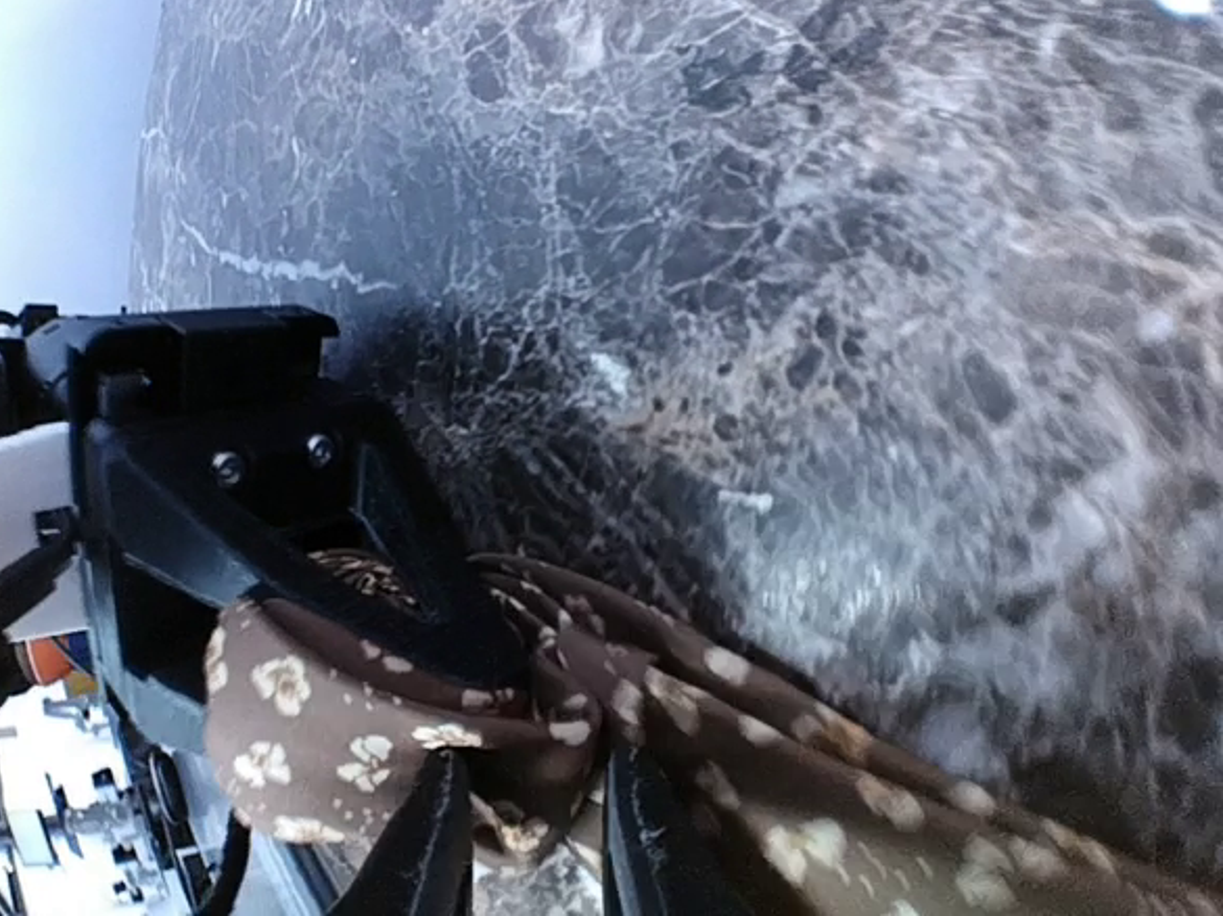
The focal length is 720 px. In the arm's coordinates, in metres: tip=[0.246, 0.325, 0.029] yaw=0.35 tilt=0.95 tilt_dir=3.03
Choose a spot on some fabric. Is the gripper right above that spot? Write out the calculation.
Fabric: at (826, 820)
Going straight down, the gripper lands at: (537, 778)
Offset right in the image ≈ 0.038 m
Offset up in the image ≈ 0.005 m, ignoring height (the point only appears below the landing spot because of the viewpoint)
Image right, in the arm's axes = (cos(yaw), sin(yaw)) = (cos(0.35), sin(0.35)) = (0.939, 0.343)
Image up, in the arm's axes = (-sin(yaw), cos(yaw)) = (-0.343, 0.939)
Move = offset right × image right + offset up × image up = 0.038 × (0.939, 0.343) + 0.005 × (-0.343, 0.939) = (0.034, 0.018) m
Goal = tip + move = (0.246, 0.325) + (0.034, 0.018) = (0.280, 0.343) m
Distance to move = √(0.034² + 0.018²) = 0.038 m
Lined up (within 0.02 m)? 0.038 ≥ 0.02, so no
